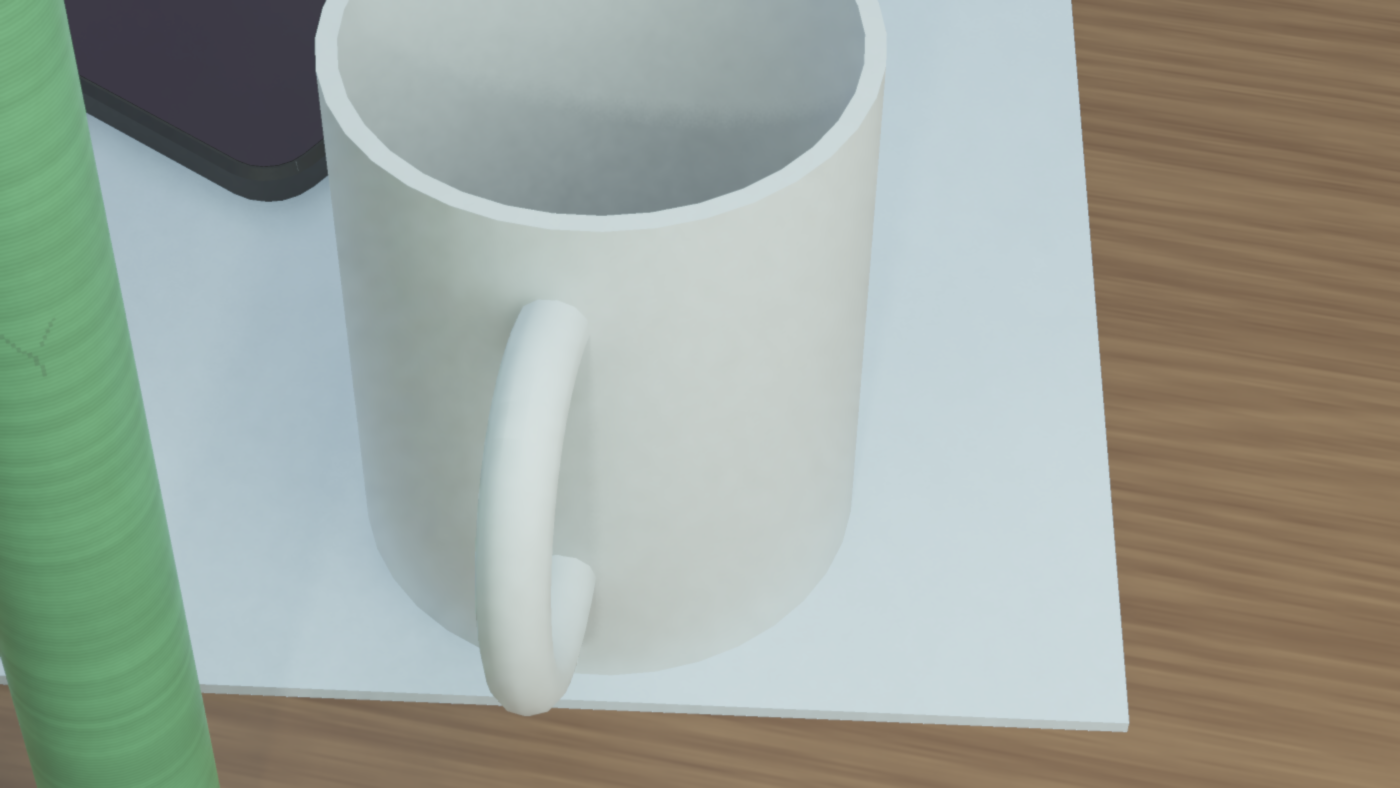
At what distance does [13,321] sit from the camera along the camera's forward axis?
0.973 ft

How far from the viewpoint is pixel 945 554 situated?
17.20 inches

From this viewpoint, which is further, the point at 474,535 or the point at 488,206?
the point at 474,535

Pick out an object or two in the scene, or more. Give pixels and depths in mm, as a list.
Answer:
- mug (607, 307): 361 mm

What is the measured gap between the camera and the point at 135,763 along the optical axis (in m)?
0.357

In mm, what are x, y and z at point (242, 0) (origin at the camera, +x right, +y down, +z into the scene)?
(-87, -75, 519)

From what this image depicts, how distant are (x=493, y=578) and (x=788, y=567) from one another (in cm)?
8.0

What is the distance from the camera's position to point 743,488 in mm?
396

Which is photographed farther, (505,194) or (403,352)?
(505,194)

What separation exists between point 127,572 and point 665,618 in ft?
0.335

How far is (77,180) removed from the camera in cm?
29.2

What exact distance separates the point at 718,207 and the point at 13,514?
98 mm

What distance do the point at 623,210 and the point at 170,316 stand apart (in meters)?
0.083

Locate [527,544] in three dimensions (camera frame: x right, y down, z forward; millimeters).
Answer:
(-22, 19, 348)

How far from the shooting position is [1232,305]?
18.90 inches

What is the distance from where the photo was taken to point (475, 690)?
41.7 cm

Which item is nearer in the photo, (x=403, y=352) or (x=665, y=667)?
(x=403, y=352)

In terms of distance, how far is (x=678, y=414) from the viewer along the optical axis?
14.92 inches
